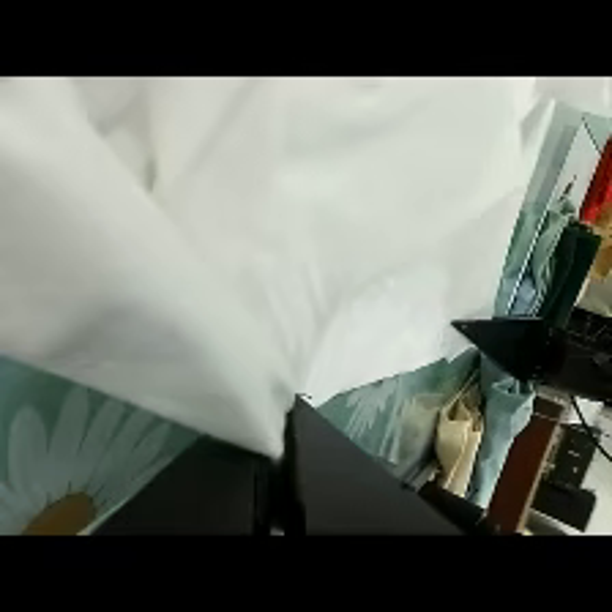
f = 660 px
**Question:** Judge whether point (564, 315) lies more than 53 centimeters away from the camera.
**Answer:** yes

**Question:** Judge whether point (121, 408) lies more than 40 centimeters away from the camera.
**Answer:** no

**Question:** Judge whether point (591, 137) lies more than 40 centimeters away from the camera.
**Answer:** yes

